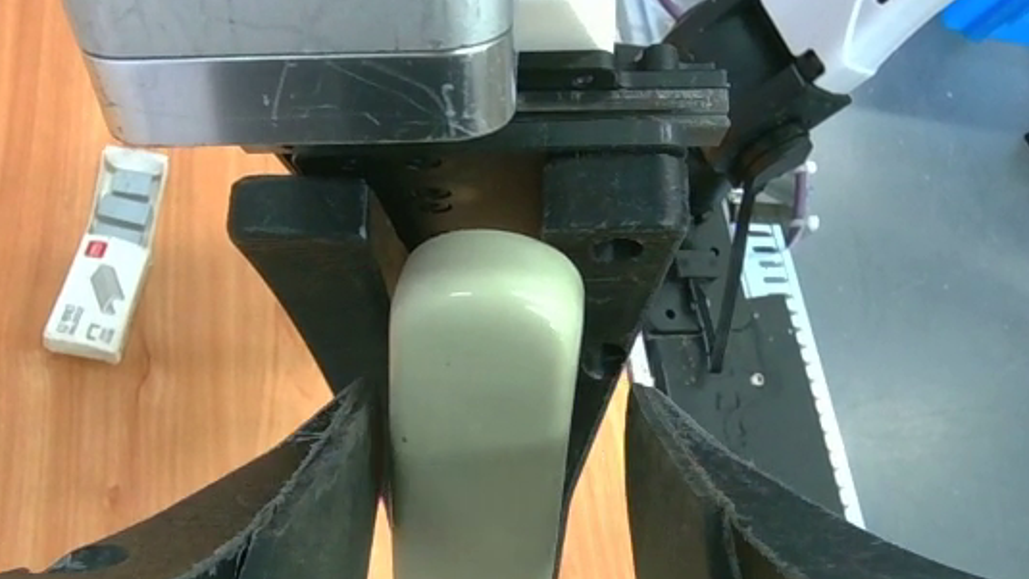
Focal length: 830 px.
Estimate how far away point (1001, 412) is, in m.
0.544
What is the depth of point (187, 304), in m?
0.400
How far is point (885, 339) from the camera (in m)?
0.535
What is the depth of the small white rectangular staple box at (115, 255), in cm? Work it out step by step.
True span ≈ 3.1 cm
Edges: (80, 245), (148, 265)
Span in the image = √((148 - 80)² + (265 - 245)²) = 71 px
Depth = focal length · true span / span in the image = 830 · 3.1 / 71 = 36.2 cm
